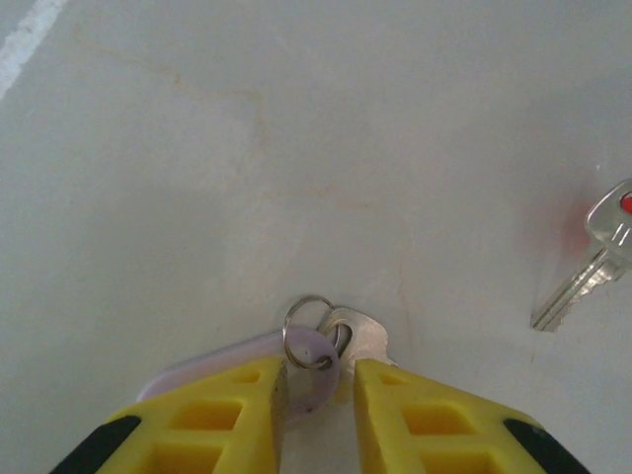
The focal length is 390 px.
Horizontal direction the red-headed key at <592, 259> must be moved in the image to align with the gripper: left.
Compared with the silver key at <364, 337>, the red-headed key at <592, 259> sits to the right in the photo.
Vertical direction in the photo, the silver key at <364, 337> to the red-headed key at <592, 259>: up.
